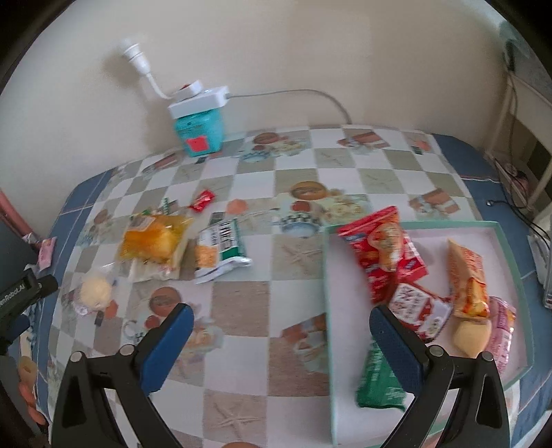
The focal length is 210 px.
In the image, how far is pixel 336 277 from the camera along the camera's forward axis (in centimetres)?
22.1

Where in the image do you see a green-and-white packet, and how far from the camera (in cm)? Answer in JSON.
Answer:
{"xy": [221, 248], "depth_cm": 22.9}

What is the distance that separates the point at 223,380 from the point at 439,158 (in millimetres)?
517

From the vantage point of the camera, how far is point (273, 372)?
178 mm

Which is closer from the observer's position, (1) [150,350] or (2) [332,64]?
(1) [150,350]

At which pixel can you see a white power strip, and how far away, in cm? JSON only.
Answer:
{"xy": [198, 100], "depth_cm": 29.4}

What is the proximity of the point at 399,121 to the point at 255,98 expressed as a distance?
327 mm

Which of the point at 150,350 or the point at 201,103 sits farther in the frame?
the point at 201,103

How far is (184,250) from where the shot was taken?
0.27 meters

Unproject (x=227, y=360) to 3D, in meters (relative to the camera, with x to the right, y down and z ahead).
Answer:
(-0.053, 0.120, 0.188)

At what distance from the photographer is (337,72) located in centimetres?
30.1

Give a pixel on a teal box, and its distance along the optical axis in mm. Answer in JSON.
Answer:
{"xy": [198, 133], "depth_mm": 340}

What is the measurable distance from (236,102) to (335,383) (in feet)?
1.59

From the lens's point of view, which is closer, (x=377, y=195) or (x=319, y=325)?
(x=319, y=325)

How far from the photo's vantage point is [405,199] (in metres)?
0.27

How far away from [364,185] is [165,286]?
1.024 ft

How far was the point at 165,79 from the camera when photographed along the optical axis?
11.25 inches

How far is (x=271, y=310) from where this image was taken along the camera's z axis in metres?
0.21

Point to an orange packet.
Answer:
(467, 283)

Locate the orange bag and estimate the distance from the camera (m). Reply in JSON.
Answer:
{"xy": [152, 238], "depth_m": 0.210}

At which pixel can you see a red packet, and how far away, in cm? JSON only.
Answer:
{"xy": [383, 248], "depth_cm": 19.0}

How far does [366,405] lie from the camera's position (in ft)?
0.43

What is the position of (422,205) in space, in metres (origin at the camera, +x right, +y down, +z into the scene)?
(0.213, -0.056, 0.262)
